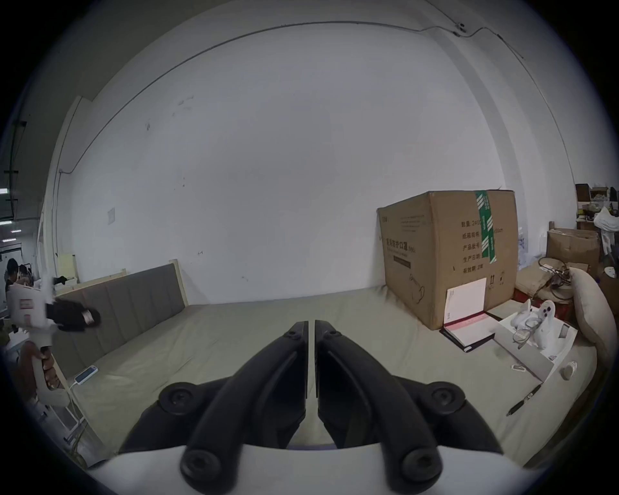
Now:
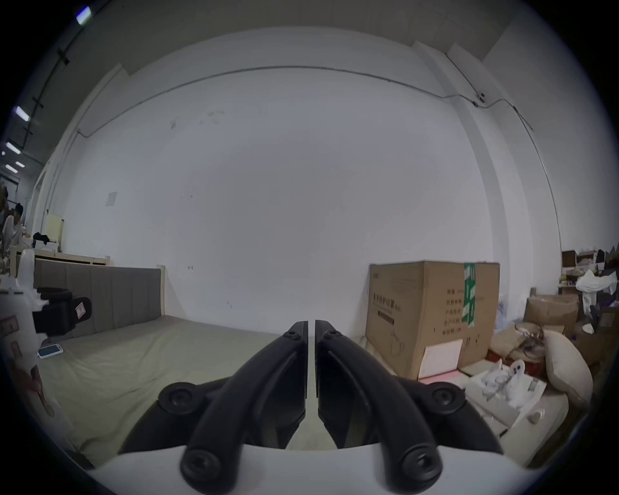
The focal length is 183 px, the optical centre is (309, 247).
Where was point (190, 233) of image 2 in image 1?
[192, 220]
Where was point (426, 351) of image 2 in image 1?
[448, 294]
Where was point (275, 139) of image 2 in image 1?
[251, 105]
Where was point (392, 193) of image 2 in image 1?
[386, 132]
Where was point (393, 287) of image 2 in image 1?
[403, 228]
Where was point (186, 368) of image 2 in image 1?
[209, 350]
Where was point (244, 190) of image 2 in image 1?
[233, 164]
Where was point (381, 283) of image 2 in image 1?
[391, 226]
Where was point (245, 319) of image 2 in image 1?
[263, 289]
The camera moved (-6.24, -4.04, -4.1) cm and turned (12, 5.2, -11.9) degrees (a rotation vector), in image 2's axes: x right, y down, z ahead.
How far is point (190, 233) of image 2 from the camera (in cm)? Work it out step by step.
In image 1: (192, 220)
Lens distortion: too large to triangulate
Depth ≈ 117.2 cm
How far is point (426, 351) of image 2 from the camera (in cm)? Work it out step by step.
In image 1: (448, 294)
Lens distortion: too large to triangulate
Depth ≈ 53.6 cm
